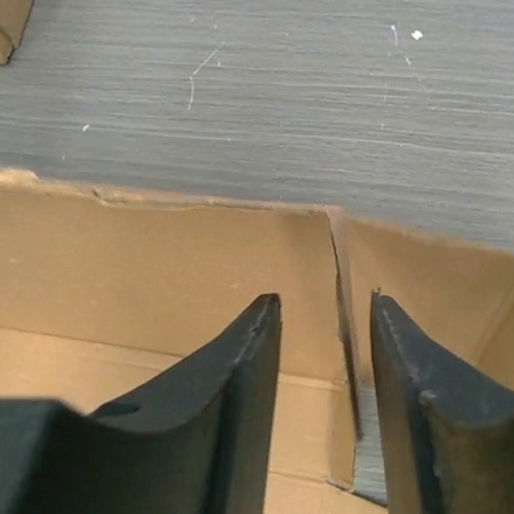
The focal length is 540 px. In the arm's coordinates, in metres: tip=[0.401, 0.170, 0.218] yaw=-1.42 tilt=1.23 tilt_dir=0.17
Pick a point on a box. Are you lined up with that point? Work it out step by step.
Box: pixel (43, 287)
Where the gripper would land if lowered vertically: (342, 374)
Error right in the picture ≈ -0.150 m
Error up in the picture ≈ 0.036 m
Picture right, in the arm's axes = (cos(yaw), sin(yaw)) = (cos(-1.42), sin(-1.42)) = (0.150, -0.989)
Picture up, in the arm's axes = (-sin(yaw), cos(yaw)) = (0.989, 0.150)
Move = error right × picture right + error up × picture up = -0.150 × (0.150, -0.989) + 0.036 × (0.989, 0.150) = (0.013, 0.154) m
New position = tip + move = (0.401, 0.170) + (0.013, 0.154) = (0.414, 0.324) m
Length of the move = √(0.013² + 0.154²) = 0.155 m
Lined up (within 0.02 m)? 0.155 ≥ 0.02, so no
